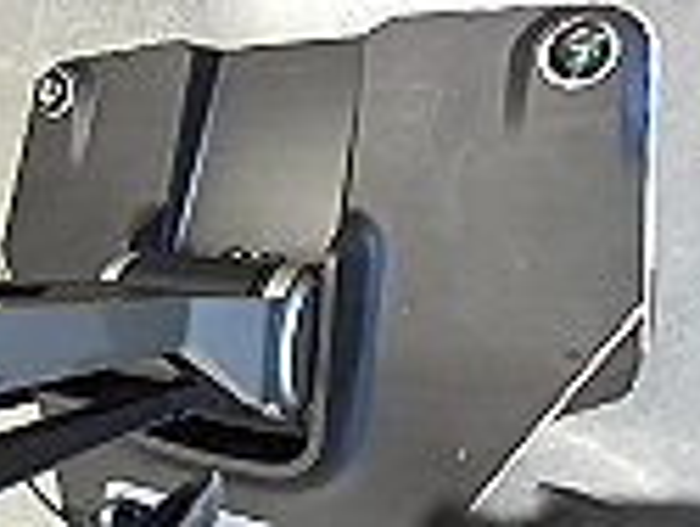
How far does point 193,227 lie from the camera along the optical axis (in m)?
0.521

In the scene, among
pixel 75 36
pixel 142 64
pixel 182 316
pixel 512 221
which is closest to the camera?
pixel 182 316

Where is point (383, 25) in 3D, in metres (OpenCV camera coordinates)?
(0.029, -0.214, 0.458)

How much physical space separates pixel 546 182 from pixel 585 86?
77mm

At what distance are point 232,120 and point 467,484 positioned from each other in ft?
1.358

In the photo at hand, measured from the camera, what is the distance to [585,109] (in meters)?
0.398

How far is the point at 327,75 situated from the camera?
1.718ft

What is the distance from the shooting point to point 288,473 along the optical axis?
0.379 metres

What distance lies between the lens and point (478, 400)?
0.381m

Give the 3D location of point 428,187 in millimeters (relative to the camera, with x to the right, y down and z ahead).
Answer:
(63, -62, 420)

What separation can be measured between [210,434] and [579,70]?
423 millimetres

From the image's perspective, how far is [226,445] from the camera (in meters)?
0.419

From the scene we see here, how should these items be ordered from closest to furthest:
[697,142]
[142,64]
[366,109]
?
[366,109], [142,64], [697,142]

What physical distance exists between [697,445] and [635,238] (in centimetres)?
36.7

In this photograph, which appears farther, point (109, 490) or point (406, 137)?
point (109, 490)

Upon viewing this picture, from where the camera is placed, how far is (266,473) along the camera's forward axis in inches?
15.09

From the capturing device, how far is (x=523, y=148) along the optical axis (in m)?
0.407

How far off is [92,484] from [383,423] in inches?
12.27

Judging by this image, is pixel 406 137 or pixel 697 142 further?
pixel 697 142

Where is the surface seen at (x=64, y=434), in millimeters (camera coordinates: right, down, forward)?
(-123, 74, 207)

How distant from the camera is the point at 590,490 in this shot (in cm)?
63.8

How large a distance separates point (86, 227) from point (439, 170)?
1.220 feet

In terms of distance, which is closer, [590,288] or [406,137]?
[590,288]
